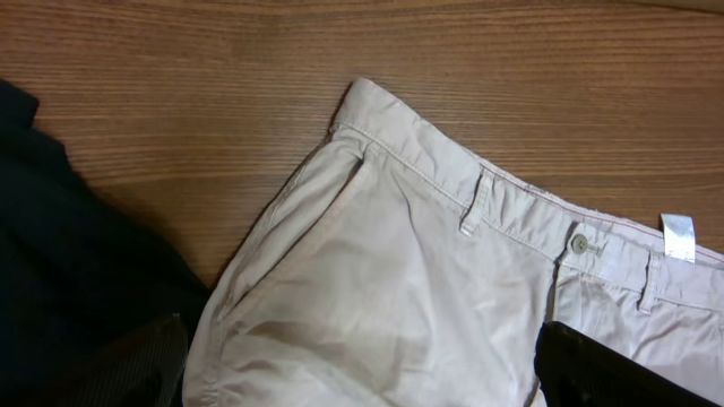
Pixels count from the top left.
Operator: Suppose the button at (579, 243) was the goal and the gripper had been traveling to the right as the camera sees it. Has it stopped short or overshot?
Robot: Stopped short.
Operator: Splitting the image down the middle, would the right piece hold more or less of the button at (579, 243) than the left piece?
Robot: More.
